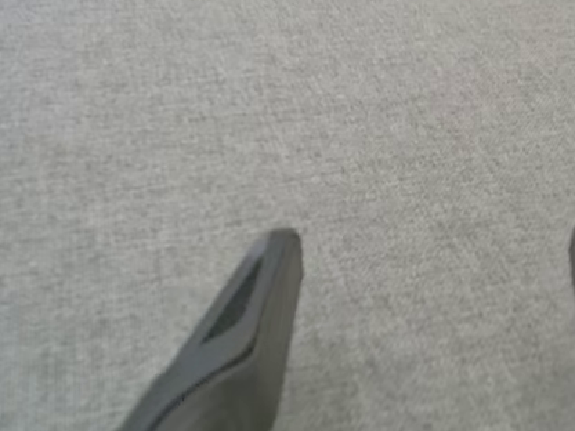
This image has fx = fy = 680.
Prompt: Which is the far one, pixel <154, 210> or pixel <94, 395>? Reply in plain English.
Response: Pixel <154, 210>, it's more distant.

Prompt: Which is the far one, pixel <231, 402> or pixel <319, 158>? Reply in plain English.
Response: Pixel <319, 158>, it's more distant.

Prompt: Which is the far one, pixel <3, 96> or pixel <398, 417>? Reply in plain English.
Response: Pixel <3, 96>, it's more distant.

Prompt: Can you tell how far pixel <252, 409> is from the camera? Reply in plain English.
Response: I'd say 84 mm.

Prompt: What is the true 3D distance from pixel <319, 158> to pixel <252, 409>? Reply in plain English.
Response: My estimate is 71 mm.

